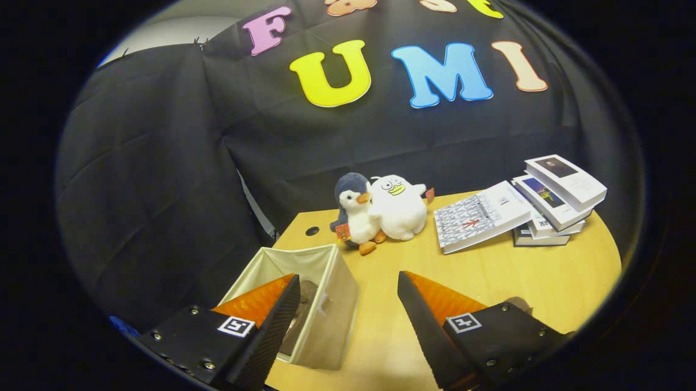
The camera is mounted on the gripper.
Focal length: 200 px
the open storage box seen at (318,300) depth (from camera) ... 23.7 cm
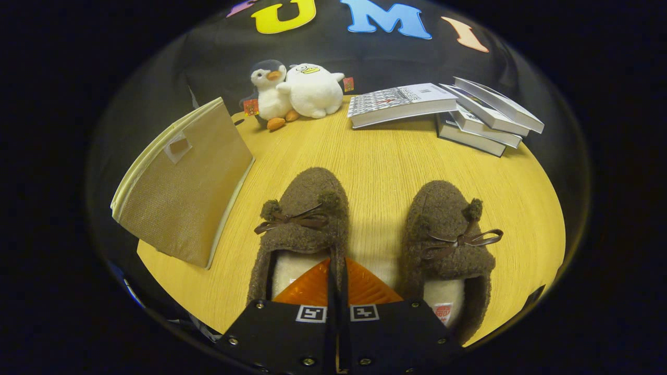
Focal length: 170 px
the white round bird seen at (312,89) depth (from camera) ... 33.5 cm
